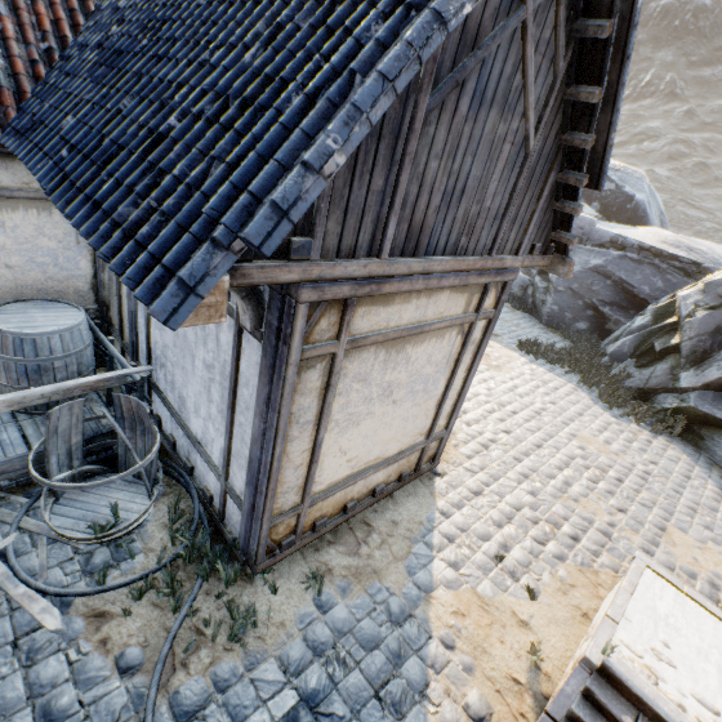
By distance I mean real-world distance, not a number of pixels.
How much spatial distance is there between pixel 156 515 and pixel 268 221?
381 centimetres

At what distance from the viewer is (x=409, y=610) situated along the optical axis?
159 inches

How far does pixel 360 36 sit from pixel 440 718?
15.6 ft

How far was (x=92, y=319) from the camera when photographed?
18.0ft

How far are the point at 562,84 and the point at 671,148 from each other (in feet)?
208

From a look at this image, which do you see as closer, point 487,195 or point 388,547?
point 487,195

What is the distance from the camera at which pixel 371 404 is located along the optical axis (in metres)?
3.99

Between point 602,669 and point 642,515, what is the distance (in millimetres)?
3614

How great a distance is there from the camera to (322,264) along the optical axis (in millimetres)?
2669

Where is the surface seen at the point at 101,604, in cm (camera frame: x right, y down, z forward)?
(-219, 206, 353)

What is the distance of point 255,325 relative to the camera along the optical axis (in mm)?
2993

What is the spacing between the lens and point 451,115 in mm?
2847

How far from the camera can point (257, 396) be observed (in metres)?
3.23

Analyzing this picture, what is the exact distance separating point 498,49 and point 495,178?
95 centimetres

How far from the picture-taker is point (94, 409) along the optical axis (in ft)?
17.2

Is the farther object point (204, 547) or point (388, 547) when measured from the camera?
point (388, 547)

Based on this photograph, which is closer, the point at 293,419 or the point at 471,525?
the point at 293,419

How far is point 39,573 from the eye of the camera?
3612 millimetres

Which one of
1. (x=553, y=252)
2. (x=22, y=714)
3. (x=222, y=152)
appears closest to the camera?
(x=222, y=152)

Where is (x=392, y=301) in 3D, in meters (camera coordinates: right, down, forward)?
(0.26, -0.49, 3.39)

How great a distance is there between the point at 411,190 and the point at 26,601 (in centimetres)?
445

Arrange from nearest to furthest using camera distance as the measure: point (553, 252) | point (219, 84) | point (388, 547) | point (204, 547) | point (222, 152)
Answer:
point (222, 152) → point (219, 84) → point (204, 547) → point (388, 547) → point (553, 252)

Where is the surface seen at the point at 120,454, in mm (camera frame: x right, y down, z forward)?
(-2641, 1029, 4588)
